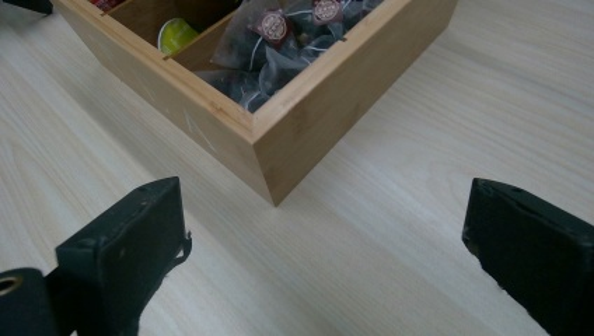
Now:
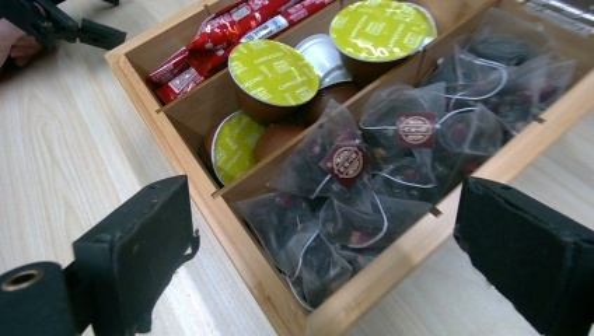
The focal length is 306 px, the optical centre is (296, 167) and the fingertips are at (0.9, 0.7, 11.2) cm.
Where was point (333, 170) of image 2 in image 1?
[264, 33]
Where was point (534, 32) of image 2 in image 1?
out of view
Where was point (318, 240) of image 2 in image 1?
[260, 97]
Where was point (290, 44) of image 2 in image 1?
out of view
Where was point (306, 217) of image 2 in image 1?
[248, 89]
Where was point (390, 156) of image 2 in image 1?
[311, 36]
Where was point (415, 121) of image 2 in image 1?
[326, 2]
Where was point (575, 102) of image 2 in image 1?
out of view
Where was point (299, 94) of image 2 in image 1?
out of view
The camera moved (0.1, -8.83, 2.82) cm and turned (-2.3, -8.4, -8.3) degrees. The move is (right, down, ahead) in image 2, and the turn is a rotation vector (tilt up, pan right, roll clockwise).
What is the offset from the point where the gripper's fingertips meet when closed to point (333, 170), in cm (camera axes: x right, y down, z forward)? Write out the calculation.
Match in image 1: (264, 33)
Lens distortion: small
Corrected for the turn = (264, 33) rotated by (2.3, 8.4, 8.3) degrees = (330, 18)
Disparity in y = 18 − 170 = -152 px
Pixels from centre = 18 − 167 = -149 px
Depth = (focal length × move down − pixels from centre × move ahead) ÷ disparity = (306 × (-8.83) − (-149) × 2.82) ÷ (-152) = (-2701.98 − (-420.18)) ÷ (-152) = -2281.8 ÷ (-152) = 15.0 cm
Right of the camera = (x − centre x) × depth ÷ focal length = (333 − 296) × 15.0 ÷ 306 = 1.8 cm
Down from the camera = (y − centre y) × depth ÷ focal length = (170 − 167) × 15.0 ÷ 306 = 0.1 cm
Offset = (right, down, depth) − fingertips = (1.8, 0.1, 15.0) − (0.9, 0.7, 11.2) = (0.9, -0.6, 3.8) cm
Between the fingers? no
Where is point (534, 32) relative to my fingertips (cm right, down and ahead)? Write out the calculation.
Match in image 1: out of view, so can't triangulate
Estimated depth ≈ 17.7 cm
Right of the camera ≈ 13.9 cm
Down from the camera ≈ -7.9 cm
Offset = (right, down, depth) − fingertips = (13.9, -7.9, 17.7) − (0.9, 0.7, 11.2) = (13.0, -8.6, 6.5) cm
Between the fingers? no
